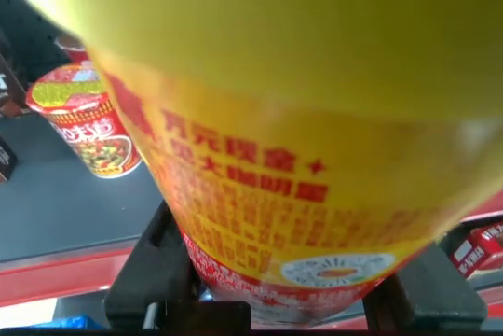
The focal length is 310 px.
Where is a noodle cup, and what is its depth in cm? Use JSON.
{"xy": [68, 97], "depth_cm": 27.5}
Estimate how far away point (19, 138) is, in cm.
40.1
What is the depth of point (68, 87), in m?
0.288
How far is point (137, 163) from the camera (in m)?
0.356
